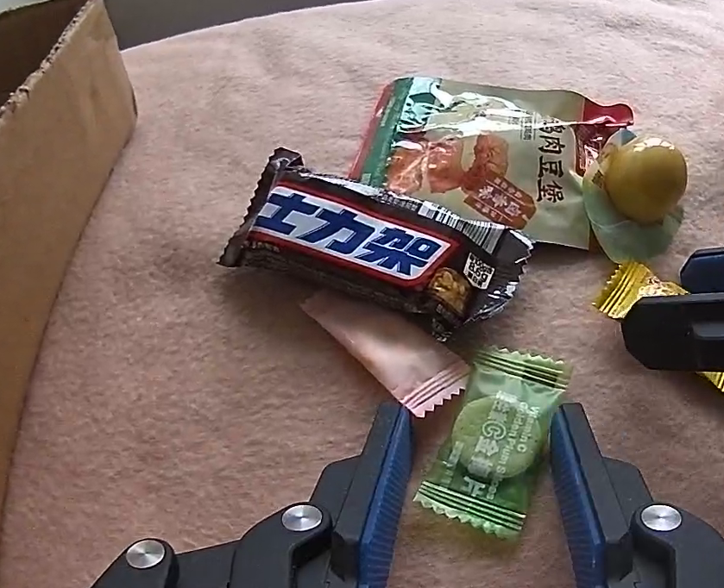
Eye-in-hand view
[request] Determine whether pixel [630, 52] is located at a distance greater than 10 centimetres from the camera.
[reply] yes
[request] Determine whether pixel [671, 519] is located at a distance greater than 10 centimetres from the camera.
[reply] no
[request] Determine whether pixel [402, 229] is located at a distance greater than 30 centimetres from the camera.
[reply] no
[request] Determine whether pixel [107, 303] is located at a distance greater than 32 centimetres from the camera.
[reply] no
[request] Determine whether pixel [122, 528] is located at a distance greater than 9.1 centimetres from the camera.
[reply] yes
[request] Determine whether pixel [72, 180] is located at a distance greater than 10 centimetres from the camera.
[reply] yes
